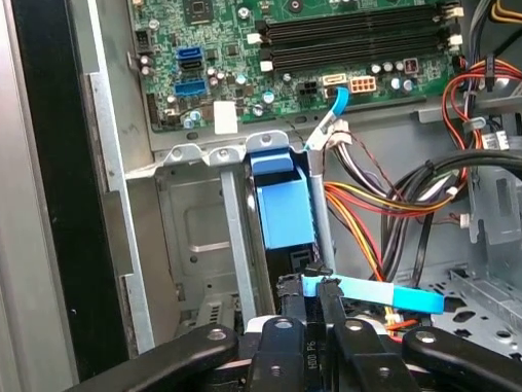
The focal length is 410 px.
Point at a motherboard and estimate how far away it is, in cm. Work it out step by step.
Pixel: (265, 6)
Endpoints: (132, 15), (459, 15)
Apparent size = 459 - 132 = 327 px
Real size ≈ 24.0 cm
Depth = focal length × real size / apparent size = 410 × 24.0 / 327 = 30.1 cm
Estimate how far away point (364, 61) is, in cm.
30.6
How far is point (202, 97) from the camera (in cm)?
29.9
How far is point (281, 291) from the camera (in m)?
0.16
